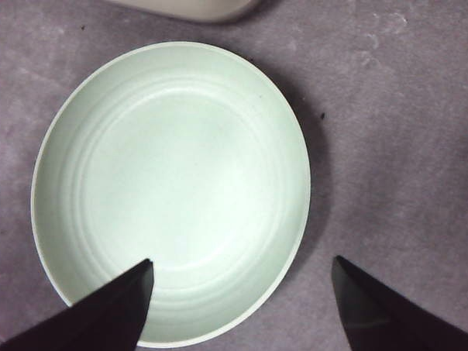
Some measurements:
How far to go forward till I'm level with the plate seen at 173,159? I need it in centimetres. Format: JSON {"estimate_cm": 14.2}
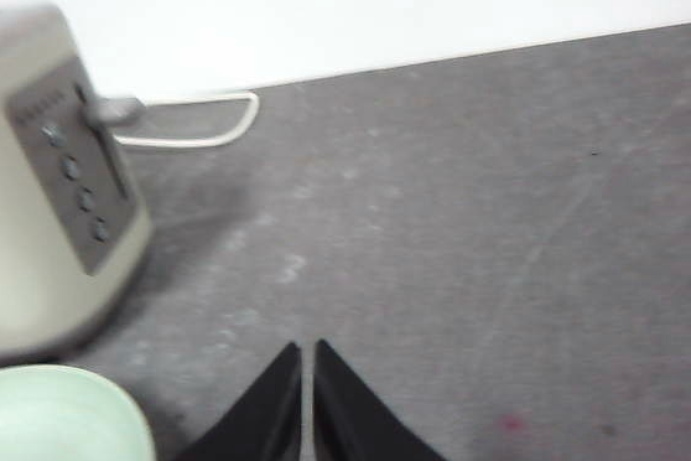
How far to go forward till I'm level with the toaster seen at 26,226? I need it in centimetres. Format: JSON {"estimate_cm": 17.0}
